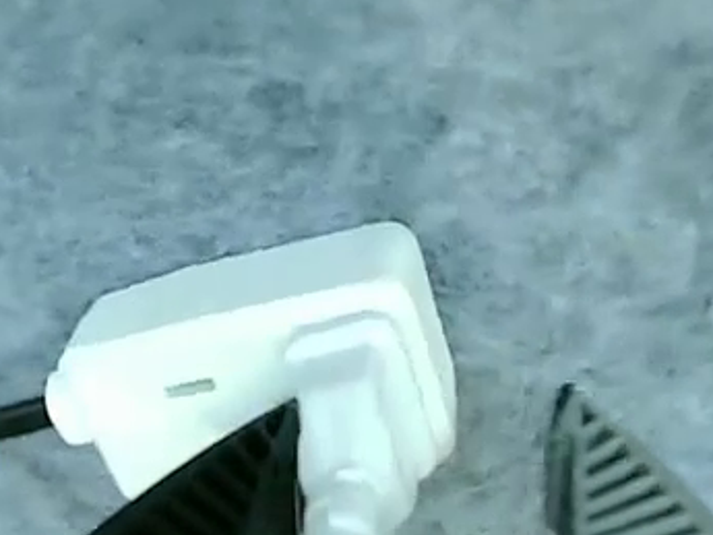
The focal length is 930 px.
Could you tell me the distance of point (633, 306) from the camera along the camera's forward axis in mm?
123

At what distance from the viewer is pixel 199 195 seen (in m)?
0.117

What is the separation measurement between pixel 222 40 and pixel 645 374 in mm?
74

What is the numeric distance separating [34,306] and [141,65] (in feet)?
0.142

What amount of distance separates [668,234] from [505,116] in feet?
0.088

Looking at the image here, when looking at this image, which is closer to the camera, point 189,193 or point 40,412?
point 189,193

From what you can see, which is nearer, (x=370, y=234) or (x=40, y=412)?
(x=370, y=234)

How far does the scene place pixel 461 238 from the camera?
11.8 cm

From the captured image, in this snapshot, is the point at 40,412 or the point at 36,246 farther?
the point at 40,412

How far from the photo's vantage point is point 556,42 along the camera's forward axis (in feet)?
0.329

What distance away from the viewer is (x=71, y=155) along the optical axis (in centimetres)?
11.5

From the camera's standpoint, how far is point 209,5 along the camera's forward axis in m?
0.101

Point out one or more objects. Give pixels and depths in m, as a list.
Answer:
- white two-prong plug (366,424): 0.108 m
- white outlet socket (230,350): 0.118 m

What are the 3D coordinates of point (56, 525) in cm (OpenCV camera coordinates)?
(-5.3, 4.6, 16.5)

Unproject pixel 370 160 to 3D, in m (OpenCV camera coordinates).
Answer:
(0.002, -0.013, 0.112)

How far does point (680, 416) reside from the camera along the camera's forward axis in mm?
136

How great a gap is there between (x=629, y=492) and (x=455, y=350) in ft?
0.114

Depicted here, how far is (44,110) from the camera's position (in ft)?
0.365
